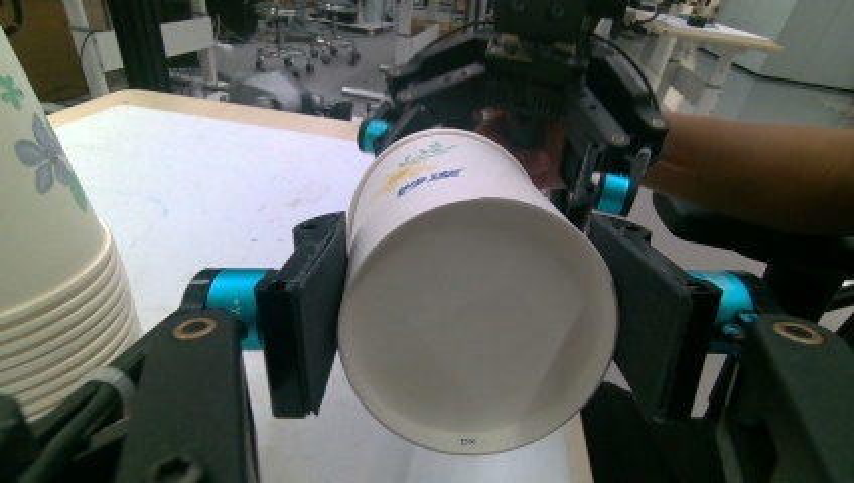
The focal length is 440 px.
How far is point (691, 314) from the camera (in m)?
0.072
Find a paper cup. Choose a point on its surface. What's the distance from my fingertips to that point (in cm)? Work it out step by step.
Where the fingertips would meet: at (464, 269), depth ≈ 11.4 cm
Paper cup: at (478, 316), depth ≈ 8.5 cm
Ahead = object depth - fingertip depth = 8.5 - 11.4 = -2.9 cm
Right of the fingertips ≈ 0.0 cm
Down from the fingertips ≈ 0.7 cm
Straight-line distance = √(ahead² + right² + down²) = √((-2.9)² + 0.0² + 0.7²) = 3.0 cm
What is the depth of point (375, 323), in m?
0.084
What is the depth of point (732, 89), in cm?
381.9
